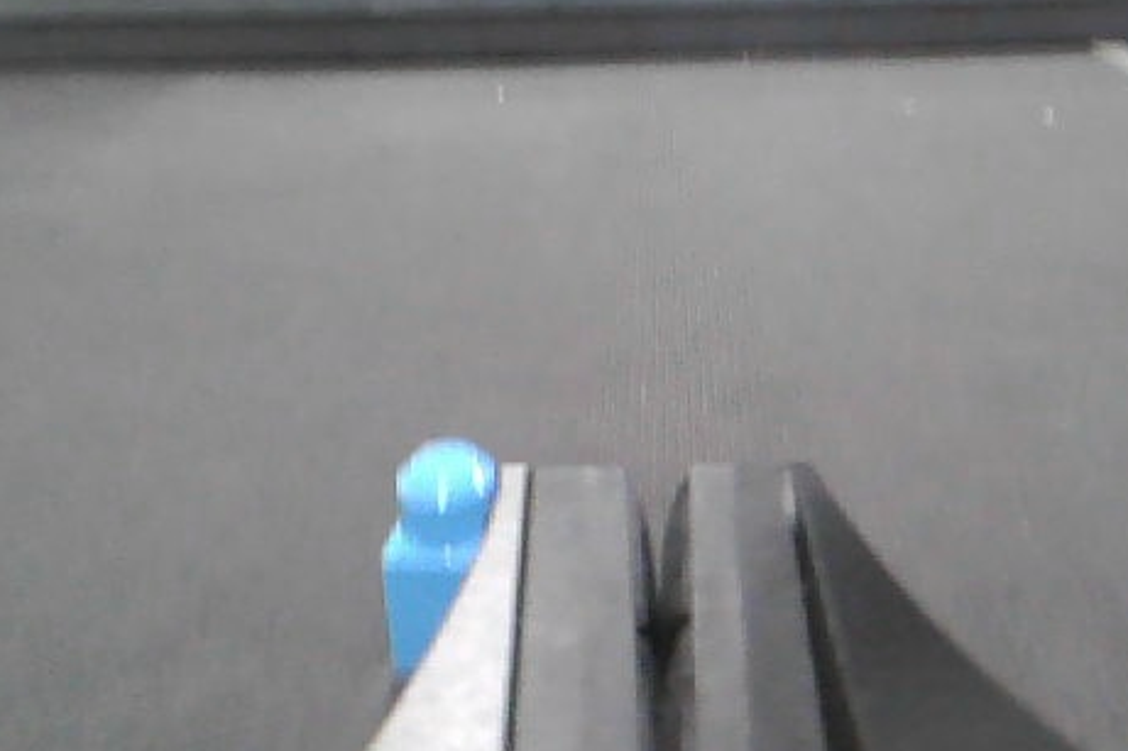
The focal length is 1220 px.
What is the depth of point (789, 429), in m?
0.453
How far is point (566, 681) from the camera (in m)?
0.086
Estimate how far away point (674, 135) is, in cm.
81.1
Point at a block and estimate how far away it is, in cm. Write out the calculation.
Location: (439, 546)
Edge pixels: (412, 669), (455, 440)
Span in pixels = √((455 - 412)² + (669 - 440)²) = 233 px
Physical span ≈ 6.2 cm
Distance from the camera = focal length × physical span / span in pixels = 1220 × 6.2 / 233 = 32.5 cm
